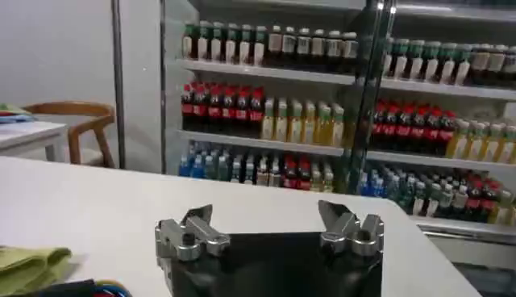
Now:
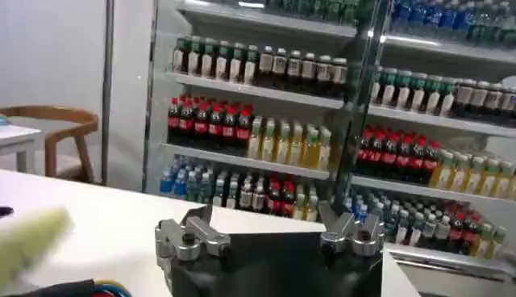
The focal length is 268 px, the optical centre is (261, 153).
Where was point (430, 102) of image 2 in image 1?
[444, 71]
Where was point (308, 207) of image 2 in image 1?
[324, 184]
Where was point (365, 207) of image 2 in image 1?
[381, 180]
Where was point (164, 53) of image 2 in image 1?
[174, 41]
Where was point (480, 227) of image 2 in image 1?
[499, 195]
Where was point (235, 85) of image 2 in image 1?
[246, 67]
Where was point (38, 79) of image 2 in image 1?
[53, 76]
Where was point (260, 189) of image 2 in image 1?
[275, 169]
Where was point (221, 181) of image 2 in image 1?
[237, 163]
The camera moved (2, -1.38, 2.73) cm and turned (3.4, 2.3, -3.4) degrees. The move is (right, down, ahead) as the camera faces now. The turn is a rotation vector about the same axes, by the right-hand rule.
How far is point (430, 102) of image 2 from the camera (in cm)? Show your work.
Match in image 1: (444, 71)
Lens distortion: small
Without the rotation = (444, 71) rotated by (-3.4, -2.3, 3.4) degrees = (430, 100)
Parallax in y = 100 - 102 = -2 px, too small to triangulate
Depth by eye: about 130.0 cm
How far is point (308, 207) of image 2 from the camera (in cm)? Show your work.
Match in image 1: (324, 184)
Lens distortion: small
Without the rotation = (324, 184) rotated by (-3.4, -2.3, 3.4) degrees = (311, 203)
Parallax in y = 203 - 207 = -4 px, too small to triangulate
Depth by eye: about 140.4 cm
